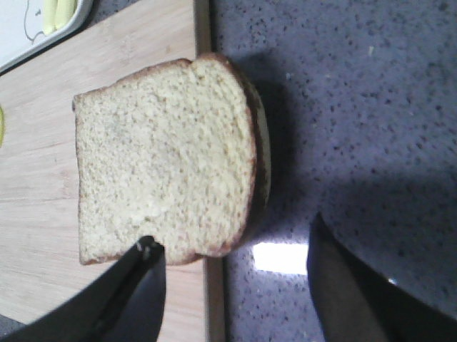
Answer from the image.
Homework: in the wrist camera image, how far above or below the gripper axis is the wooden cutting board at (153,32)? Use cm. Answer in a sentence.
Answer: It's 7.0 cm up.
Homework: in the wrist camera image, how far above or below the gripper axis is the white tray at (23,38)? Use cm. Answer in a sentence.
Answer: It's 6.2 cm up.
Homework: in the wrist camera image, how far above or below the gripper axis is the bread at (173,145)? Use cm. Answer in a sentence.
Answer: It's 1.1 cm up.
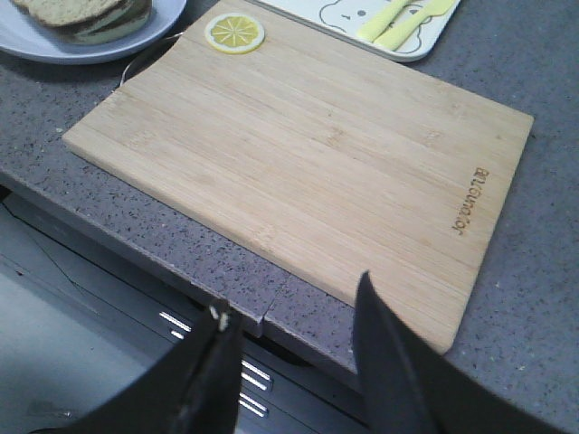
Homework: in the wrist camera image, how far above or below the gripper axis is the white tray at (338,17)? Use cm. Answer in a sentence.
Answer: It's 9.2 cm up.
